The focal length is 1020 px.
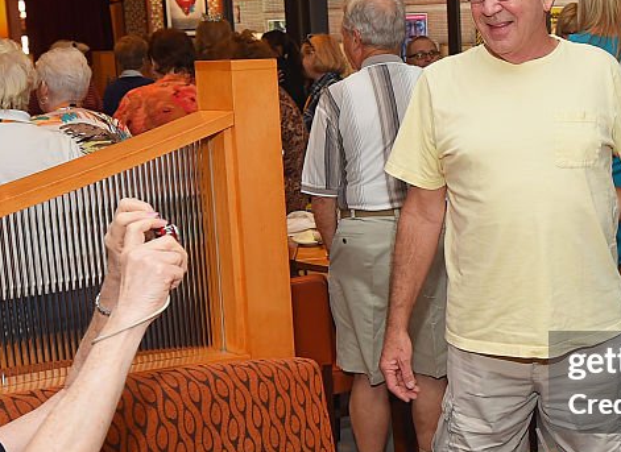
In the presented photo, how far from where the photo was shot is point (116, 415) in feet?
6.25

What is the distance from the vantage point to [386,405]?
3.54 m

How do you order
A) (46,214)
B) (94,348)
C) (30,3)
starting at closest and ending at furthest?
(94,348) < (46,214) < (30,3)

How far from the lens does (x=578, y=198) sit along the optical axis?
2225mm

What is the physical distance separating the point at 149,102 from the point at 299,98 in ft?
6.96

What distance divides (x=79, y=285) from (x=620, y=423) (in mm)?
1297

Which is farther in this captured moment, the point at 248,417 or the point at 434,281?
the point at 434,281

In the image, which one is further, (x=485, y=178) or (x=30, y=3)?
(x=30, y=3)

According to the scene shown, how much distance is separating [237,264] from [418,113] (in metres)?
0.59

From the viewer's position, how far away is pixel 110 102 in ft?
19.0

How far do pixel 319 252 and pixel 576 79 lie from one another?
2036 millimetres

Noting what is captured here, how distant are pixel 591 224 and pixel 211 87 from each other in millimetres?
886

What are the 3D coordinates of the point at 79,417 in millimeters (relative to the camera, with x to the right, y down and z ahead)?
(-282, 236, 1291)

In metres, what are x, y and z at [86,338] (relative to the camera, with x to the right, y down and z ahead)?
(-0.36, 0.18, 1.68)

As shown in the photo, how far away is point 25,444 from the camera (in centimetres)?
163

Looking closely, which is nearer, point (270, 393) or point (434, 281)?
point (270, 393)

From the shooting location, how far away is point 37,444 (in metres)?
1.27

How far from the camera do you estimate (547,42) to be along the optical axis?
2.32 m

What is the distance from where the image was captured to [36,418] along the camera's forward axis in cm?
166

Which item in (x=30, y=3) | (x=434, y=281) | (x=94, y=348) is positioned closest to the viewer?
(x=94, y=348)

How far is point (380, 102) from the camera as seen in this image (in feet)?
10.8

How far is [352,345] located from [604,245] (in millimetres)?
1386

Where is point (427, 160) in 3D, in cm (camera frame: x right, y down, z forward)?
(28, -16, 242)
